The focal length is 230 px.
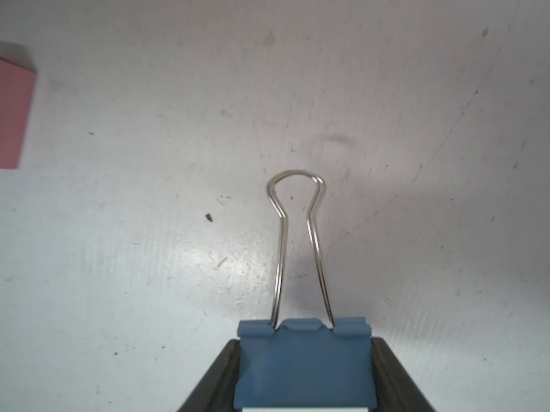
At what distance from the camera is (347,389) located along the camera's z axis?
0.236 feet

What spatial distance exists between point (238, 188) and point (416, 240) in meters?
0.091

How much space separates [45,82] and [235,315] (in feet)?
0.472

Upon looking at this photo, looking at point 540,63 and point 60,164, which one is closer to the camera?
point 540,63

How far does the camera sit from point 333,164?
11.0cm

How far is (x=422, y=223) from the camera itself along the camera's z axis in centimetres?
10.8

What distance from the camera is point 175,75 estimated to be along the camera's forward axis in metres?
0.113

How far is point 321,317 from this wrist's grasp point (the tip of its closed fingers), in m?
0.032

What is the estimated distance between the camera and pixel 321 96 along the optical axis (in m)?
0.107

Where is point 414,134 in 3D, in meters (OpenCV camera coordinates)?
(0.065, -0.031, 0.104)

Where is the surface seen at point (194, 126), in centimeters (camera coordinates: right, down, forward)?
(-3.9, -3.6, 11.5)

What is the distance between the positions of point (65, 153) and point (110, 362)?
0.368 feet

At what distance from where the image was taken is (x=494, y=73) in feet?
0.319

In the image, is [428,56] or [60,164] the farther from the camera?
[60,164]

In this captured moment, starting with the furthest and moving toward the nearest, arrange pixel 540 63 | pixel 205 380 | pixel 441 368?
pixel 441 368 > pixel 540 63 > pixel 205 380

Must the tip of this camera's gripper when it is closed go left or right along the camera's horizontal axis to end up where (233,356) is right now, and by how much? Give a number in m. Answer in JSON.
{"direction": "left", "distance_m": 0.024}

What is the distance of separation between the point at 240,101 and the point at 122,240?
0.304ft

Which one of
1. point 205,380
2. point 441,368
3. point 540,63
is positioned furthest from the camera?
point 441,368

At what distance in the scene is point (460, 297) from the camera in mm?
110

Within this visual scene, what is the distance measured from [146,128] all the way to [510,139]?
0.170 meters

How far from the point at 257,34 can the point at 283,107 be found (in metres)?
0.032

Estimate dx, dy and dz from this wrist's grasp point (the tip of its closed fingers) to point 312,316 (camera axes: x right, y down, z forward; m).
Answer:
(0.010, 0.001, 0.029)

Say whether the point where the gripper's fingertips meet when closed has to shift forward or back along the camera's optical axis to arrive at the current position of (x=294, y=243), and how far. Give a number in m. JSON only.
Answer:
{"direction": "forward", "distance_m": 0.025}

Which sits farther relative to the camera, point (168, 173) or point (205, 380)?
point (168, 173)

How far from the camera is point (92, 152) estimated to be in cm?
12.2

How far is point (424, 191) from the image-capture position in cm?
10.7

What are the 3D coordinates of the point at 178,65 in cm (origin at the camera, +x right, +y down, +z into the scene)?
(-4.5, -6.1, 11.2)
